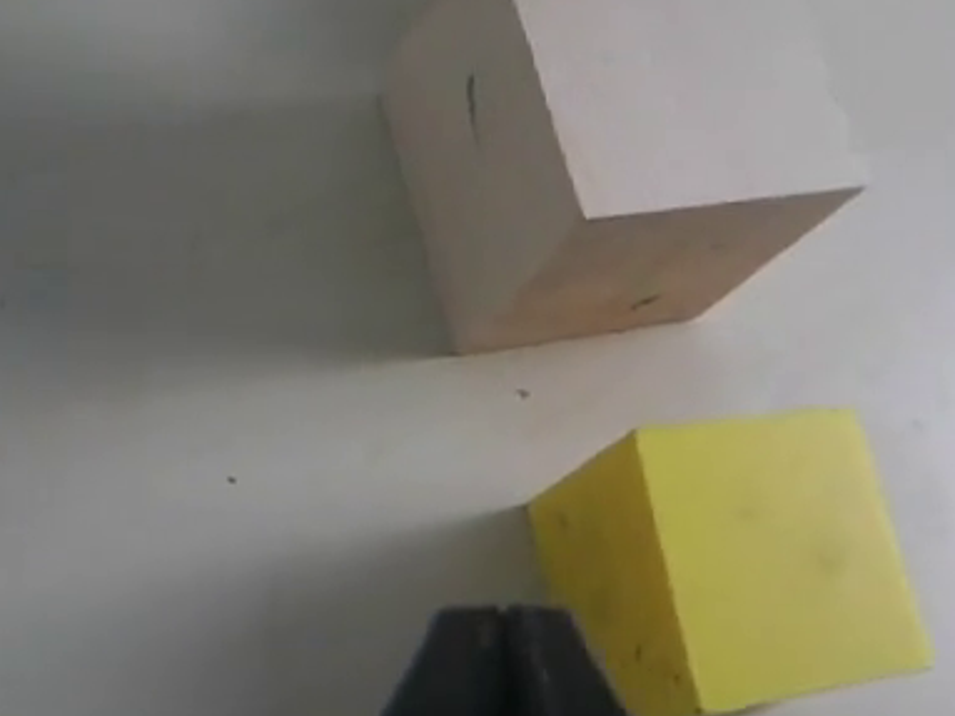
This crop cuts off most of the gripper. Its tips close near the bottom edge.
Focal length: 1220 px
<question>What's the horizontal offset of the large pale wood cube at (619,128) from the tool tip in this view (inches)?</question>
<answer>0.9in to the right.</answer>
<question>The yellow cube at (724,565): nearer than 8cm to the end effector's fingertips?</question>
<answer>No.</answer>
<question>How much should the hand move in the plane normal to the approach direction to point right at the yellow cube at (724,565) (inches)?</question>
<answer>1.8in to the right / 2.2in down.</answer>
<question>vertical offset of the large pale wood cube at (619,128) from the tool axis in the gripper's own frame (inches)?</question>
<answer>1.1in up.</answer>
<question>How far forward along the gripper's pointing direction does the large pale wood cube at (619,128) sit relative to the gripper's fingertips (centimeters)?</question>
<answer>About 16.5cm.</answer>
